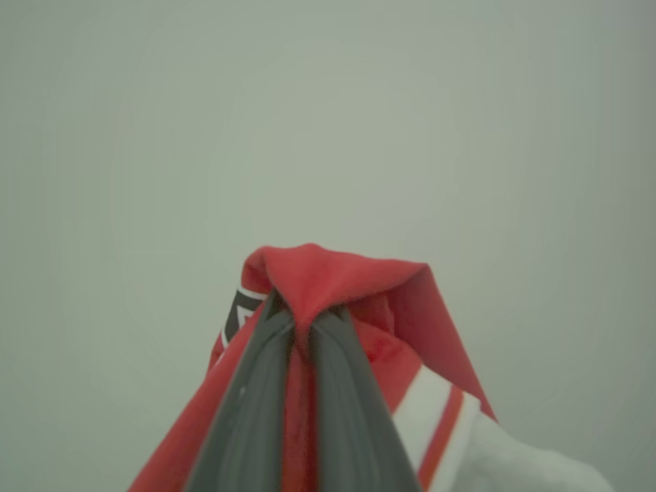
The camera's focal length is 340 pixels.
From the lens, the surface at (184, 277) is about 38.8 cm away.
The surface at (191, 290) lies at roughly 39.0 cm from the camera.
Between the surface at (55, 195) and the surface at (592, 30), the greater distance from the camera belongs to the surface at (592, 30).
